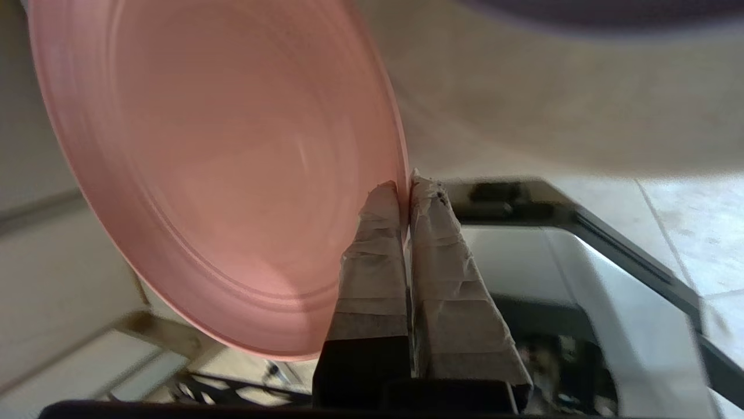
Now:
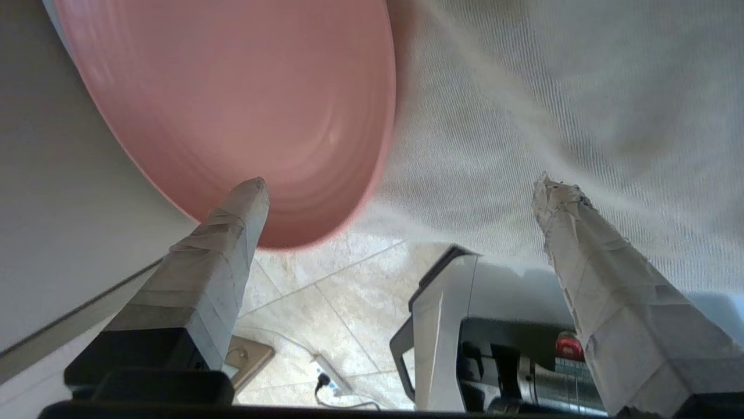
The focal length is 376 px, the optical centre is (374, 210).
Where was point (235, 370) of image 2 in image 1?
[186, 358]
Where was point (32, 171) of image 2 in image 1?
out of view
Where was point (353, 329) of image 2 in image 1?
hidden
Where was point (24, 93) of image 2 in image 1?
out of view
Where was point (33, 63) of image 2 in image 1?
out of view
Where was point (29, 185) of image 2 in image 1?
out of view
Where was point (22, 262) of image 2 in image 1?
out of view
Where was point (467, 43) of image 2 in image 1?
out of view
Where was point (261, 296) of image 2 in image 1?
hidden
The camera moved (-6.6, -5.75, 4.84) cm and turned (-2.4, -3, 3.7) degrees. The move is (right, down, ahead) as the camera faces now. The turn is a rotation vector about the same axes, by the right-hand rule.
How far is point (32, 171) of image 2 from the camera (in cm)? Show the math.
Same point in image 1: out of view, so can't triangulate
Estimated depth ≈ 22.8 cm
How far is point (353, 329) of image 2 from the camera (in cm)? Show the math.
Same point in image 1: hidden, so can't triangulate
Estimated depth ≈ 104.8 cm
